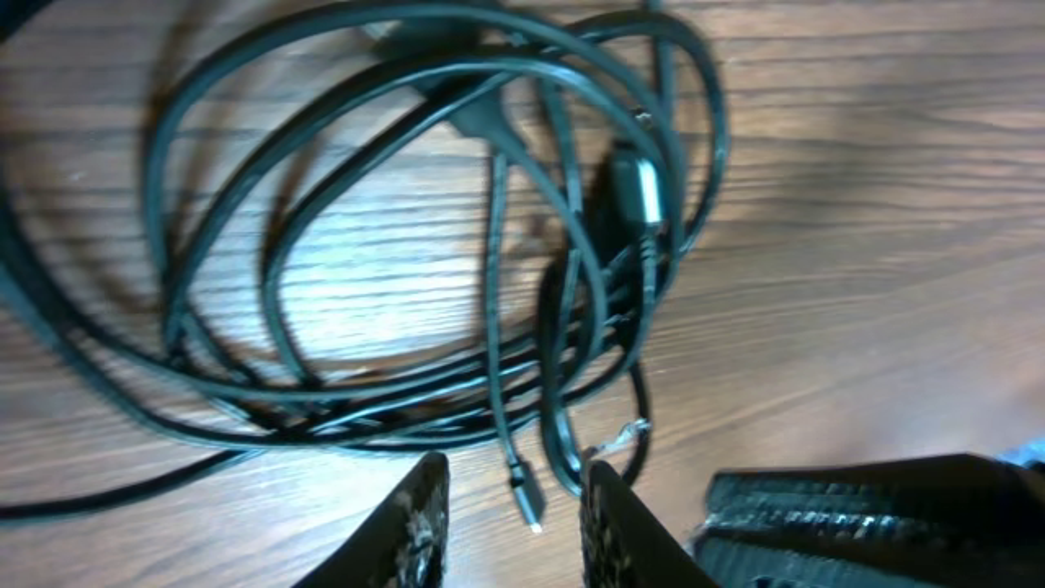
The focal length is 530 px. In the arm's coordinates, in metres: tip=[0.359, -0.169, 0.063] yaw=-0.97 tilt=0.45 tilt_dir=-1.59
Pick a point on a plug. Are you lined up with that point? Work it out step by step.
Plug: pixel (528, 492)
Spot straight below the gripper: (426, 256)
Error right in the image ≈ 0.021 m
Error up in the image ≈ -0.095 m
Image right, in the arm's axes = (cos(yaw), sin(yaw)) = (cos(-0.97), sin(-0.97)) = (0.565, -0.825)
Image up, in the arm's axes = (-sin(yaw), cos(yaw)) = (0.825, 0.565)
Move = error right × image right + error up × image up = 0.021 × (0.565, -0.825) + (-0.095) × (0.825, 0.565) = (-0.067, -0.071) m
New position = tip + move = (0.359, -0.169) + (-0.067, -0.071) = (0.292, -0.240) m
Distance to move = √((-0.067)² + (-0.071)²) = 0.098 m
Lined up (within 0.02 m)? 0.098 ≥ 0.02, so no
